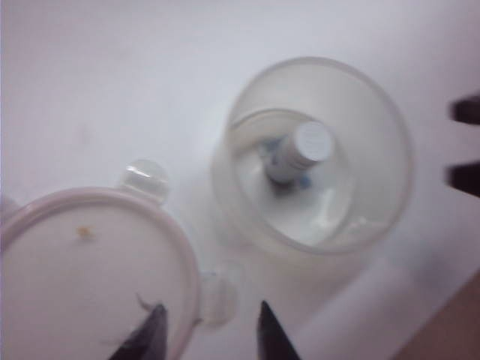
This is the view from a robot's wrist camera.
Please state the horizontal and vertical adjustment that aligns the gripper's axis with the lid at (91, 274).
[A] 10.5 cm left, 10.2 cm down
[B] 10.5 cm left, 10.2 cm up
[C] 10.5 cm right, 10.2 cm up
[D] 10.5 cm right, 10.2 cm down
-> A
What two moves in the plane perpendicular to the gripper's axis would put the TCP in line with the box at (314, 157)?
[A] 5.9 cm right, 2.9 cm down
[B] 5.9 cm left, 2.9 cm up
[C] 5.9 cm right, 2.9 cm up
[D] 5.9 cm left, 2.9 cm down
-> A
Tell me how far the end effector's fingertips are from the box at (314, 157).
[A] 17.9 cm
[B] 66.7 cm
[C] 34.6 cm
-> A
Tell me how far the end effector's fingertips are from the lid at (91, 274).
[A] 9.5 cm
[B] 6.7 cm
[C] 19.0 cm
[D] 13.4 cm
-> C
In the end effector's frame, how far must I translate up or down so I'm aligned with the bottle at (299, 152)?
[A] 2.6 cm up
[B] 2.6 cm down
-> B
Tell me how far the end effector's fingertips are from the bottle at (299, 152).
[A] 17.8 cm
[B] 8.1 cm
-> A
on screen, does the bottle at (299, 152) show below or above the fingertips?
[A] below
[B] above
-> B
